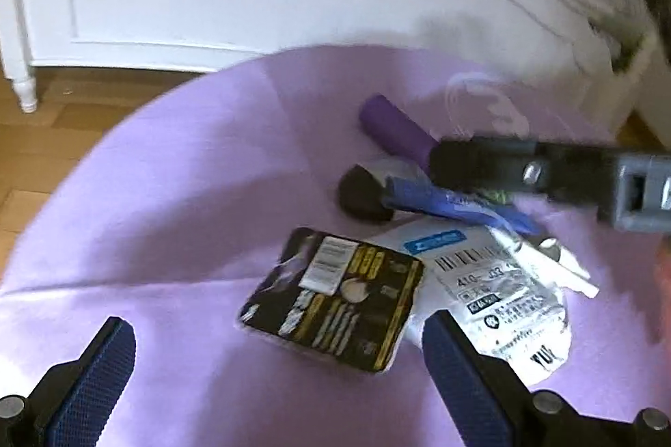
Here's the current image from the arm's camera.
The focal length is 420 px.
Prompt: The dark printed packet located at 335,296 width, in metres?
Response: The dark printed packet located at 335,296 is approximately 0.060 metres in width.

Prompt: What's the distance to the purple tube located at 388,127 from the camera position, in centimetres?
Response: The estimated depth of the purple tube located at 388,127 from the camera is 25.0 centimetres.

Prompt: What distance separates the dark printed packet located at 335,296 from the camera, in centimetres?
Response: The dark printed packet located at 335,296 appears at a camera distance of 16.7 centimetres.

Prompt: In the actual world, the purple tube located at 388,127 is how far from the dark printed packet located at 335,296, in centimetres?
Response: Between the purple tube located at 388,127 and the dark printed packet located at 335,296, the distance is 12.7 centimetres.

